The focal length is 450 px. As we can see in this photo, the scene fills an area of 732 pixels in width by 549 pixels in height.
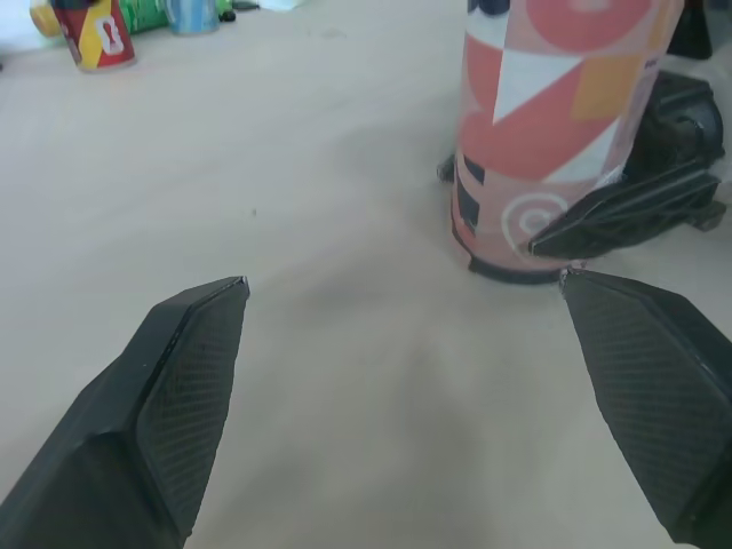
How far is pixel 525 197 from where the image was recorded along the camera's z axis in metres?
0.170

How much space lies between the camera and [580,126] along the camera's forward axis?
0.152 meters

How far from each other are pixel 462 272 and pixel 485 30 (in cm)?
10.2

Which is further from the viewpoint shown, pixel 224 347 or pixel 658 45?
pixel 658 45

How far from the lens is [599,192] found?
6.57 inches

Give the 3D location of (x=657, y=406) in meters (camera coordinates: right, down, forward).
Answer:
(0.046, 0.021, 0.070)

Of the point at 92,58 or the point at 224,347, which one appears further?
the point at 92,58

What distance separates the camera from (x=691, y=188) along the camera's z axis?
172mm

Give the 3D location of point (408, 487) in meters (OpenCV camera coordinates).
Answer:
(0.012, 0.063, 0.131)

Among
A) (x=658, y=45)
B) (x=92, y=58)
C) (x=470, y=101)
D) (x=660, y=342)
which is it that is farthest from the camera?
(x=92, y=58)

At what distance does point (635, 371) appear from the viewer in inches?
2.97

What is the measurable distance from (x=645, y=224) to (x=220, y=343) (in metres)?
0.165

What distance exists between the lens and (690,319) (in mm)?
69

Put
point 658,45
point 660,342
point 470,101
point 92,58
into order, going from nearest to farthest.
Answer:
point 660,342, point 658,45, point 470,101, point 92,58

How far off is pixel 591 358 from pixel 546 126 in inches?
3.69

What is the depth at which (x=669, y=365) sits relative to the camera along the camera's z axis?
67mm

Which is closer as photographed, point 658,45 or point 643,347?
point 643,347

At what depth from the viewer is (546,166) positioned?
162 millimetres

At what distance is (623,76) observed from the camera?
0.464 ft

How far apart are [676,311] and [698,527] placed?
0.101 feet

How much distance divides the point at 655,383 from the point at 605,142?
0.113 meters

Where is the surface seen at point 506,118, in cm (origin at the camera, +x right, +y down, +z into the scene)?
(4.9, -5.5, 15.9)

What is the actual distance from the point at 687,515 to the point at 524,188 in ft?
0.410
